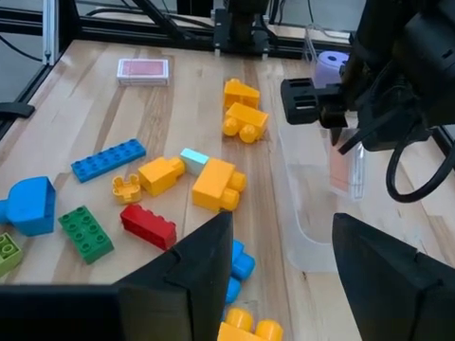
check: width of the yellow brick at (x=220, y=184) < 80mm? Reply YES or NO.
YES
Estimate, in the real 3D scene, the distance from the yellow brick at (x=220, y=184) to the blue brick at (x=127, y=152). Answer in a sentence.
They're about 154mm apart.
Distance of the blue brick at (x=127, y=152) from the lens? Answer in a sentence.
It's roughly 449mm from the lens.
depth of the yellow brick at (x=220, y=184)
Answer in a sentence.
It's roughly 405mm from the lens.
